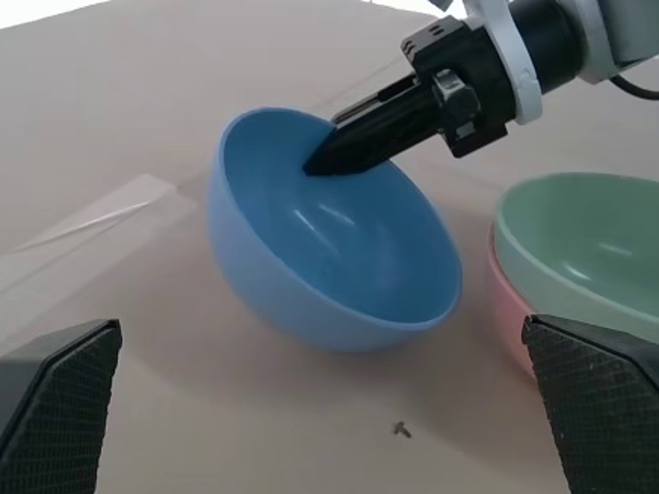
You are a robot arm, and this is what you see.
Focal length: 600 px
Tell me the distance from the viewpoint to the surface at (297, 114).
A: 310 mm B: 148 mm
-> A
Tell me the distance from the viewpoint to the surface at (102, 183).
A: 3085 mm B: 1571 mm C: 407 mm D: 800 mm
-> C
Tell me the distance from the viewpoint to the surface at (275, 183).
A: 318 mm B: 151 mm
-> A
